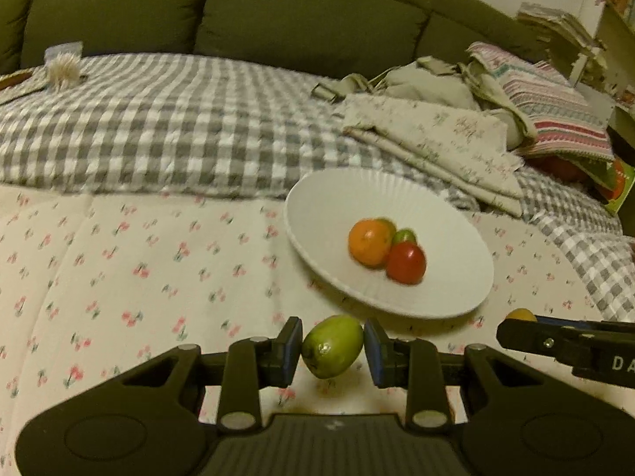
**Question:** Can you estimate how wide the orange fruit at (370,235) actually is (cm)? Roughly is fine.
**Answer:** 4cm

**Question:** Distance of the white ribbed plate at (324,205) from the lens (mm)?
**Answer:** 329mm

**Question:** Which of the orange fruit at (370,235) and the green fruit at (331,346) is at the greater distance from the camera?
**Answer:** the orange fruit

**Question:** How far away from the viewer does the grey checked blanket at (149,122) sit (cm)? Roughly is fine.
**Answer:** 31cm

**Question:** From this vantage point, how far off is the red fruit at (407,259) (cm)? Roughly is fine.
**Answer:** 28cm

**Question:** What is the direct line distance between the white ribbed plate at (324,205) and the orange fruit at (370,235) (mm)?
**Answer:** 67mm

